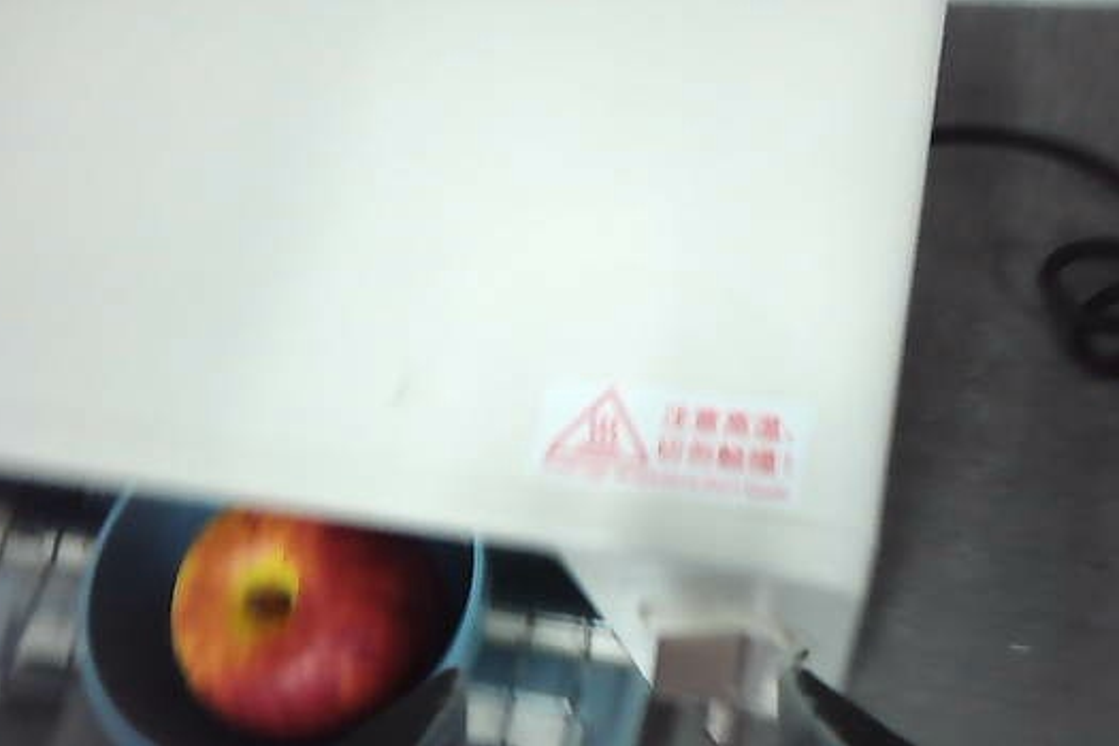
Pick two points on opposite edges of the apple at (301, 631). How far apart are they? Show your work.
Real span ≈ 6.9 cm
Edges: (172, 606), (423, 656)
Span in pixels = √((423 - 172)² + (656 - 606)²) = 256 px
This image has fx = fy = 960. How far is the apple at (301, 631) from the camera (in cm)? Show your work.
Depth = focal length × real span / span in pixels = 960 × 6.9 / 256 = 25.9 cm
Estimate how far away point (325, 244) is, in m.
0.213
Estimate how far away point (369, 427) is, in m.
0.196
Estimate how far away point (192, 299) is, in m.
0.213
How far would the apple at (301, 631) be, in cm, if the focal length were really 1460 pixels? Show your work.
Depth = focal length × real span / span in pixels = 1460 × 6.9 / 256 = 39.4 cm
